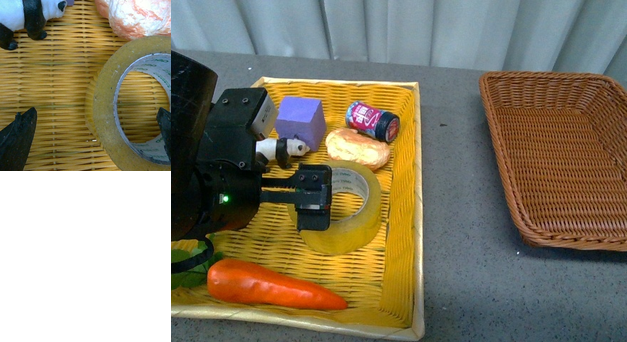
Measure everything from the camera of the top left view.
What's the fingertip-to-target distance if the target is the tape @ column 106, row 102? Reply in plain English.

Distance from the fingertips to the tape @ column 106, row 102: 1.0 cm.

